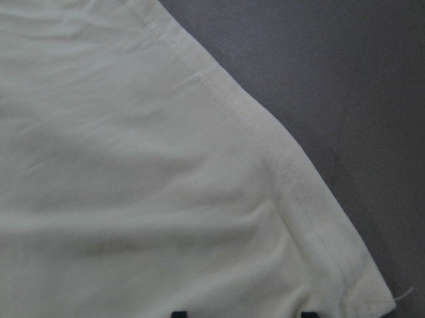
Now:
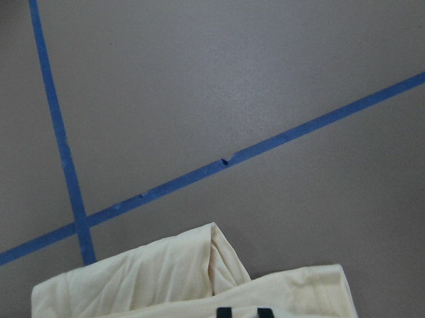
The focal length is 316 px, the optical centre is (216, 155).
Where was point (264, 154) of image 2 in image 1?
out of view
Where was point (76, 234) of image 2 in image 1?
out of view
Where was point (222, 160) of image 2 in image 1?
out of view
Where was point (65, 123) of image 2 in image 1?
out of view
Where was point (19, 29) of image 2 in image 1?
out of view
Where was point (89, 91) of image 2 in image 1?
out of view
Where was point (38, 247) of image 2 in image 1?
out of view
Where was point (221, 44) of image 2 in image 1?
out of view
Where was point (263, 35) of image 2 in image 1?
out of view
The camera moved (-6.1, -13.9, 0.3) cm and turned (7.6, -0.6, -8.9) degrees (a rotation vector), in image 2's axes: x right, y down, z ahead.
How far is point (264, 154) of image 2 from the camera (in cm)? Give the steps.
Same point in image 1: out of view, so can't triangulate
Depth ≈ 26.7 cm
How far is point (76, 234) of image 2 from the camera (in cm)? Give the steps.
Same point in image 1: out of view, so can't triangulate
Depth ≈ 25.2 cm
